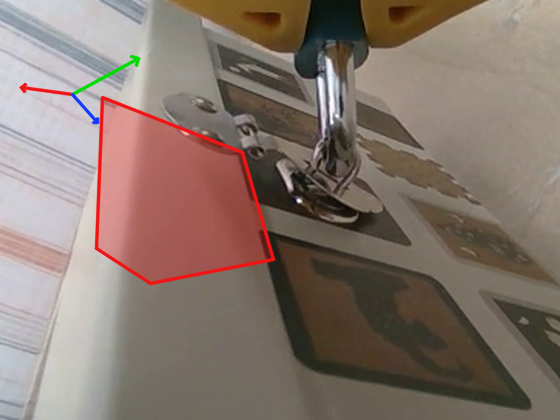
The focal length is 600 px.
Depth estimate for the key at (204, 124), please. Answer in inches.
I'd estimate 3.9 inches.
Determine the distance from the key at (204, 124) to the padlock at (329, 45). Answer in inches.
~1.0 inches
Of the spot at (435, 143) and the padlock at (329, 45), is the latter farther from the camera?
no
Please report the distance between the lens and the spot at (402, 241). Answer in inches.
Approximately 3.7 inches.
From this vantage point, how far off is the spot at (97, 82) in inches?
It's roughly 27.3 inches from the lens.
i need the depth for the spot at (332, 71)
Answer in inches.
The depth is 3.4 inches.
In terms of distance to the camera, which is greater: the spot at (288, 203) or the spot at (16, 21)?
The spot at (16, 21).
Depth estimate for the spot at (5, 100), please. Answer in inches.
Its depth is about 26.7 inches.
